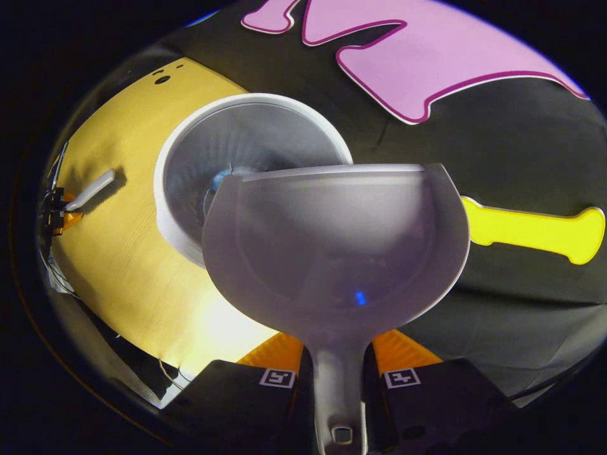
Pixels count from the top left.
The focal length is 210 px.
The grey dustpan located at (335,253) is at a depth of sixteen centimetres.
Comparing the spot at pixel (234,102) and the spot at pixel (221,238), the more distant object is the spot at pixel (234,102).
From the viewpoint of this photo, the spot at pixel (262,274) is sixteen centimetres away.
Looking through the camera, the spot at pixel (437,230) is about fourteen centimetres away.
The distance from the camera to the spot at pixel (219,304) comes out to thirty-eight centimetres.
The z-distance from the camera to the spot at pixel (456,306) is forty-seven centimetres.
